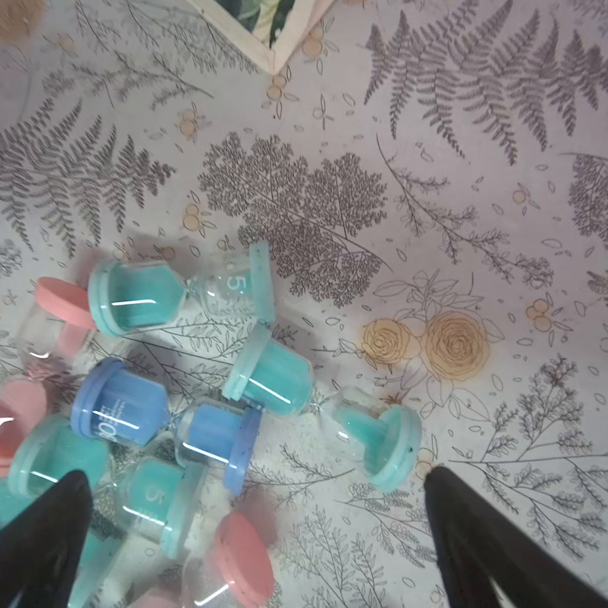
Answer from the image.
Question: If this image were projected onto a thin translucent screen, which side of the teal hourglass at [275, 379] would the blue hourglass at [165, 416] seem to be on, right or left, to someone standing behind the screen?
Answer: right

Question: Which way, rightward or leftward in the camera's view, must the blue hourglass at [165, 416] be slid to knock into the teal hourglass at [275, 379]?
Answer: rightward

